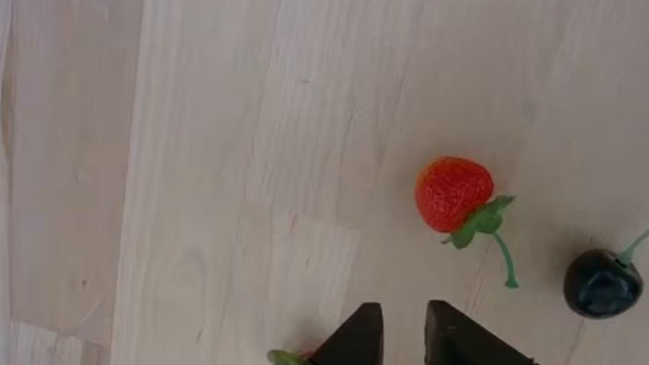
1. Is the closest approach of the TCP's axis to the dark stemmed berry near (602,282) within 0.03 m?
No
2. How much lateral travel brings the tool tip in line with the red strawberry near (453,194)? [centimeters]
2.4 cm right
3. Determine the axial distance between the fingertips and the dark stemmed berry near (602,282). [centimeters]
4.5 cm
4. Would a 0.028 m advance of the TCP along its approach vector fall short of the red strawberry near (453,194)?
Yes
